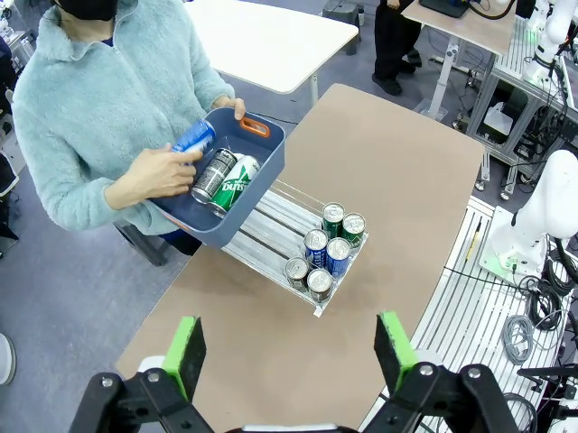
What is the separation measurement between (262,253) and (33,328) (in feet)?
6.573

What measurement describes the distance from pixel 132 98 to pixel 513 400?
126.7 cm

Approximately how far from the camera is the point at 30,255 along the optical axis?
192.5 cm

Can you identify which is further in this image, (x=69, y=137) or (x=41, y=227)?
(x=41, y=227)

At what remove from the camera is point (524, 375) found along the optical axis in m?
0.661

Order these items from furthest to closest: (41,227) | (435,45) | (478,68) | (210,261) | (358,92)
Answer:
(435,45)
(478,68)
(41,227)
(358,92)
(210,261)

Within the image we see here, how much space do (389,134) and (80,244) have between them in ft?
6.807

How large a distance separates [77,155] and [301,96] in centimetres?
206.4

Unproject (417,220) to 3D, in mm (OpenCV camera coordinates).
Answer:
(351, 6, 856)

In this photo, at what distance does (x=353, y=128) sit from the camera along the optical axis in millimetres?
1021

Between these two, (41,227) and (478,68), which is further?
(478,68)

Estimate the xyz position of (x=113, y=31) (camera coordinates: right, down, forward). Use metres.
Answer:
(-0.358, -0.377, 0.506)

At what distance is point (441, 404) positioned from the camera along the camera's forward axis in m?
0.083

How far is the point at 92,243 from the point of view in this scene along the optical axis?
6.349 feet

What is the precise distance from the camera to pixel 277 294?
795mm

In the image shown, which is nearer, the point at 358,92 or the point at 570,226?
the point at 570,226

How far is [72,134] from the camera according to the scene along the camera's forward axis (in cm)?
52.9

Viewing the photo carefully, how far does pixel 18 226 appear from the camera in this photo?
2.067m

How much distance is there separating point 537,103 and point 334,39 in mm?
1202

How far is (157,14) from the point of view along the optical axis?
1.837 ft

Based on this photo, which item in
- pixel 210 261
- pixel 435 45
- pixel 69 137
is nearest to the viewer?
pixel 69 137

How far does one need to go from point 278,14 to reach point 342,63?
51.66 inches

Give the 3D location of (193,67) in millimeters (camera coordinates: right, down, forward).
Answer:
(-257, -399, 766)
